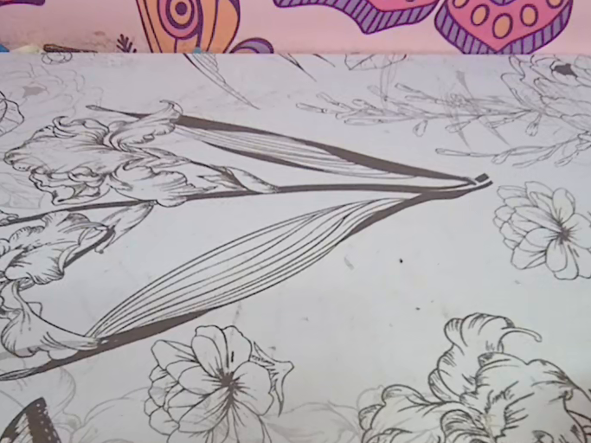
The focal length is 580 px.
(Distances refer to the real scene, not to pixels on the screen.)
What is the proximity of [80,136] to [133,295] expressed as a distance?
0.128 metres

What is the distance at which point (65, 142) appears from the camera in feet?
1.110

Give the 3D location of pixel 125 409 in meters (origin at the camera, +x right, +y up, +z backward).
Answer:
(-0.063, -0.067, -0.210)

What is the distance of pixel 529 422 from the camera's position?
203mm

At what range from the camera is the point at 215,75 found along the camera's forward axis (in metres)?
0.391

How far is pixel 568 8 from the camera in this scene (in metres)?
0.416

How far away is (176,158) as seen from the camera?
0.326m

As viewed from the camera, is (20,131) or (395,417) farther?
(20,131)

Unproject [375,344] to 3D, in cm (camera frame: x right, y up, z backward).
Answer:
(3.2, -4.8, -23.1)

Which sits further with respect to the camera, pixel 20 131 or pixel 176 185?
pixel 20 131

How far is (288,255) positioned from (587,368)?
0.437 feet

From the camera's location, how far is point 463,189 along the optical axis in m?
0.304

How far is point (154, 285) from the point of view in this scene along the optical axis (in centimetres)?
25.6

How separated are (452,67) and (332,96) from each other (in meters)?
0.086

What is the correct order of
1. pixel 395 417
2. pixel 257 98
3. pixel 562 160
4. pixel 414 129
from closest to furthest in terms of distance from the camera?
pixel 395 417 → pixel 562 160 → pixel 414 129 → pixel 257 98

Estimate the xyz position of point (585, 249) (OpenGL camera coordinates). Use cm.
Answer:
(13.5, -1.4, -27.0)

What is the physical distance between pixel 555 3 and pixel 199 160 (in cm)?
26.3

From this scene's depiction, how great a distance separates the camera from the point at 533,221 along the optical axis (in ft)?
0.932

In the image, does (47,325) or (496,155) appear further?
(496,155)

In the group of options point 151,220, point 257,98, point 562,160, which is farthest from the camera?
point 257,98

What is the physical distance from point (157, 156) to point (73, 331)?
0.118m

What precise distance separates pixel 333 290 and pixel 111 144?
16.1 cm

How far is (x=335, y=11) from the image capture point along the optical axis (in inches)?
16.63
